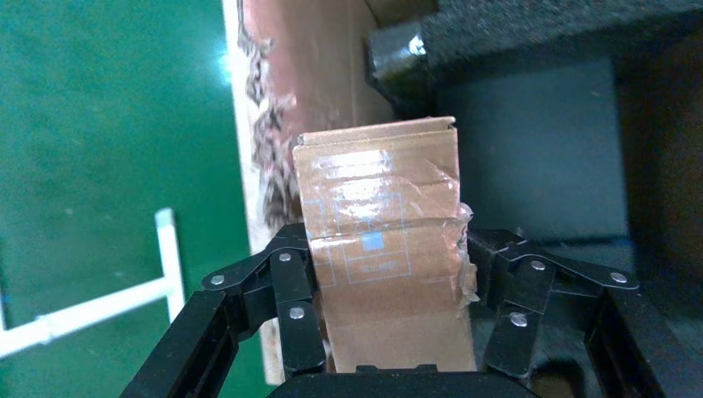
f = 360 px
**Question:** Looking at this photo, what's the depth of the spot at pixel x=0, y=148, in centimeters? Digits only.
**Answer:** 34.3

